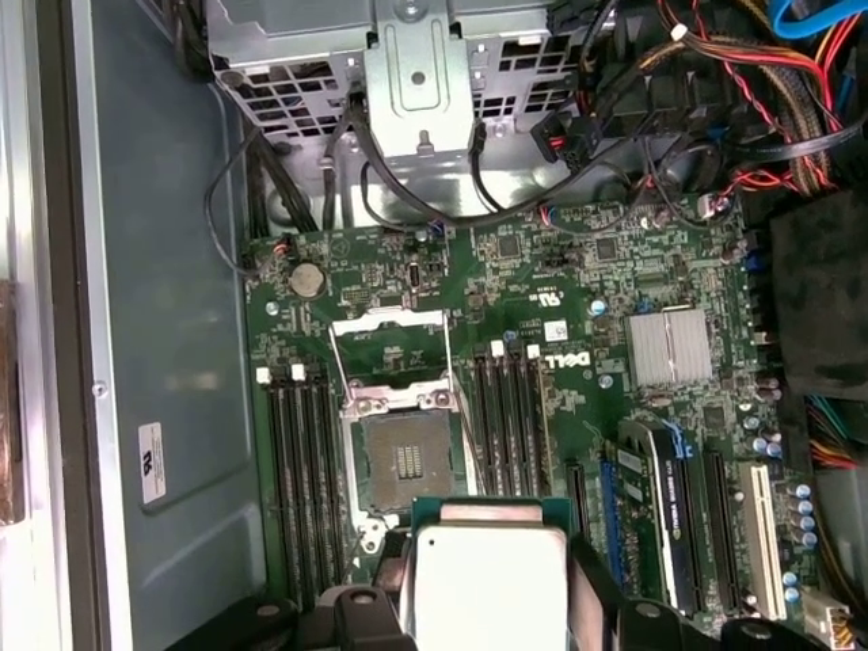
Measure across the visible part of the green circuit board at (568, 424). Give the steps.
Physical span: about 31.0 cm
Endpoints: (256, 452), (772, 406)
Span in the image = sqrt((772 - 256)^2 + (452 - 406)^2) = 518 px
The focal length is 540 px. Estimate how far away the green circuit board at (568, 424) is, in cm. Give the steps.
Depth = focal length * physical span / span in the image = 540 * 31.0 / 518 = 32.3 cm
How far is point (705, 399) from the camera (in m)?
0.318
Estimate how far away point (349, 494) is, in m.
0.319
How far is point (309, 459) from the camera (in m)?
0.319
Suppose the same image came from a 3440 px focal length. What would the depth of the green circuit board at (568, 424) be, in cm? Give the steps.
Depth = focal length * physical span / span in the image = 3440 * 31.0 / 518 = 205.9 cm
